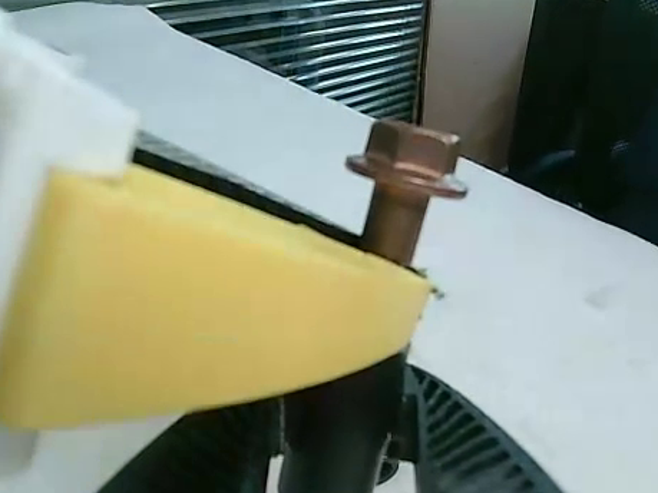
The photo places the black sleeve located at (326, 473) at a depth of 5 inches.
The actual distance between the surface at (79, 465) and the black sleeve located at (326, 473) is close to 7 inches.
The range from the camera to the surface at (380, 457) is 5 inches.
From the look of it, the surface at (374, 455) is 5 inches from the camera.
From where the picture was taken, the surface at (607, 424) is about 12 inches away.
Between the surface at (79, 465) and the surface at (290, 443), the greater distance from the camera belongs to the surface at (79, 465).
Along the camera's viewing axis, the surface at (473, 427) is 4 inches out.
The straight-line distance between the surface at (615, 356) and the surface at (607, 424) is 2 inches.
